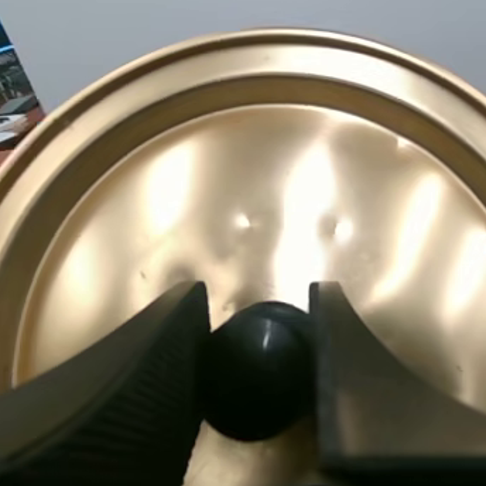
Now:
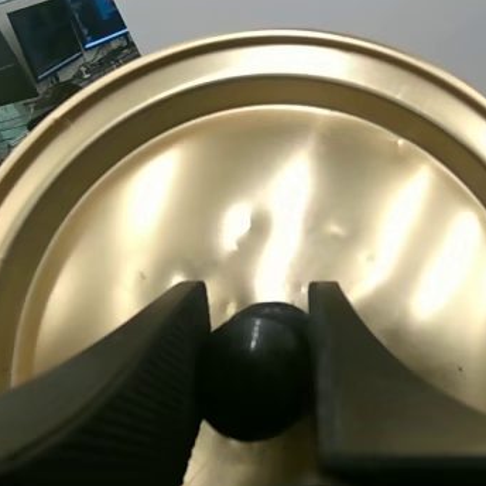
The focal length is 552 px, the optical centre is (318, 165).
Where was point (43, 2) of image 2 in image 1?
out of view
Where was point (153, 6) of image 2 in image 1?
[42, 22]
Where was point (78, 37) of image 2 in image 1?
out of view
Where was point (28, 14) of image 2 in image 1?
out of view
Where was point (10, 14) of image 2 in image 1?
out of view
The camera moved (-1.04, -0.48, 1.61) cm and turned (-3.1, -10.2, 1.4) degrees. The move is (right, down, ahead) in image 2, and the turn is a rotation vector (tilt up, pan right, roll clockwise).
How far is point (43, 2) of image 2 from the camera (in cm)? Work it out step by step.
Match in image 1: out of view, so can't triangulate
Depth by eye ≈ 305.1 cm
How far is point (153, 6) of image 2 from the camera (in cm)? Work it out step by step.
Match in image 1: (42, 22)
Lens distortion: small
Corrected for the turn = (42, 22) rotated by (3.1, 10.2, -1.4) degrees = (149, 6)
Disparity in x = 149 - 153 = -4 px, too small to triangulate
Depth by eye ≈ 60.2 cm
